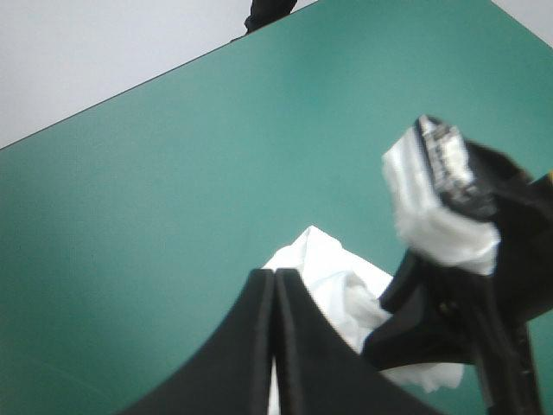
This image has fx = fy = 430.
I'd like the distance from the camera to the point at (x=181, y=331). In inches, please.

16.8 in.

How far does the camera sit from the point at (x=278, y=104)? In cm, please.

57.3 cm.

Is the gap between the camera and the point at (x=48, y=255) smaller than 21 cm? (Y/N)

N.

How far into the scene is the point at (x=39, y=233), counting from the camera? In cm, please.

46.8 cm.

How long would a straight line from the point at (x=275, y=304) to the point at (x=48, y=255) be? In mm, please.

434 mm.

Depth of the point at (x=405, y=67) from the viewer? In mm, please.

618 mm.

